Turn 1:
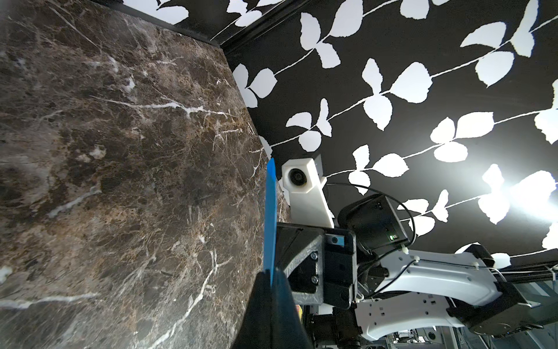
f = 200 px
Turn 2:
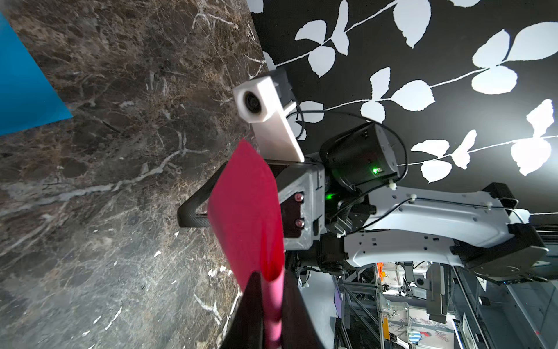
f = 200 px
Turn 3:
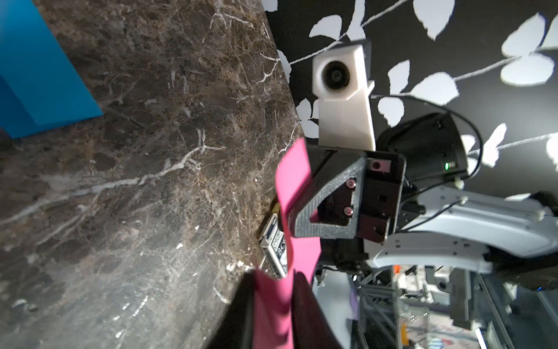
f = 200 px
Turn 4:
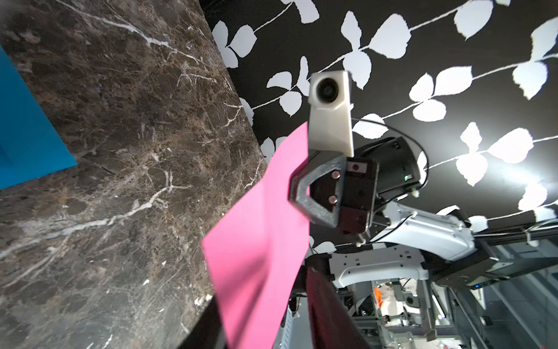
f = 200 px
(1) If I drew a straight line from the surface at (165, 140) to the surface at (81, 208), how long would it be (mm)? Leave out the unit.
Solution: 148
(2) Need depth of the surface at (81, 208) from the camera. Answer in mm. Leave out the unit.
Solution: 202
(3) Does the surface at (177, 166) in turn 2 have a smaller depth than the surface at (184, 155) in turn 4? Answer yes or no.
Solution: Yes.
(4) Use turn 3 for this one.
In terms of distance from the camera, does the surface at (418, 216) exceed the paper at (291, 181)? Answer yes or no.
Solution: Yes.
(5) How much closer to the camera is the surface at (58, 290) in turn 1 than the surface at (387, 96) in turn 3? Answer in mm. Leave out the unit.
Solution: 426
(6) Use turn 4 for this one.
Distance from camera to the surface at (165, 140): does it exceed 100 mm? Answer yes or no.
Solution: Yes.
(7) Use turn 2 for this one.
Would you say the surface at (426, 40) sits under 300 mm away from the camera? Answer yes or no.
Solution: No.
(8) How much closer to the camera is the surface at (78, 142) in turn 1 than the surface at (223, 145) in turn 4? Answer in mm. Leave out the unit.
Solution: 284
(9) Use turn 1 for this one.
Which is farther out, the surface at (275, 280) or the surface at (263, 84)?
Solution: surface at (263, 84)
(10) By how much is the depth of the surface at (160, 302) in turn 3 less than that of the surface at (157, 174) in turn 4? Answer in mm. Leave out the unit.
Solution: 93
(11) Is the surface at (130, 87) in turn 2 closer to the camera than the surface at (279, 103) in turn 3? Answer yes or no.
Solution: Yes.
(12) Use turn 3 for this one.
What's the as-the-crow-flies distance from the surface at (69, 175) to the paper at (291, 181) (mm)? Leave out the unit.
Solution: 179
